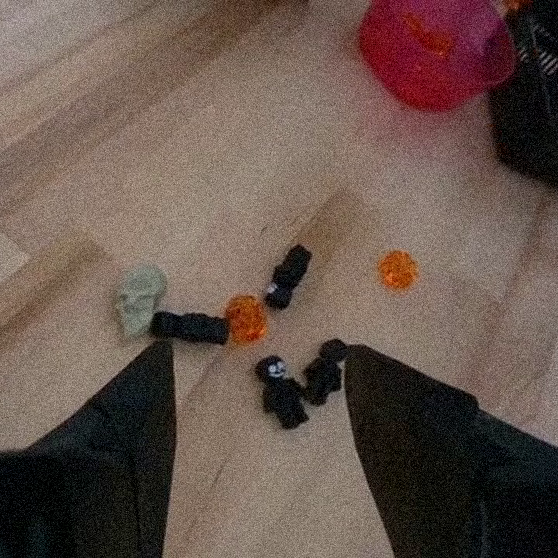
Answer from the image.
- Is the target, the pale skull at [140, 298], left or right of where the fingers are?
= left
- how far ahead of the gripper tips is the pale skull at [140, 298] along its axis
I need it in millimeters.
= 107
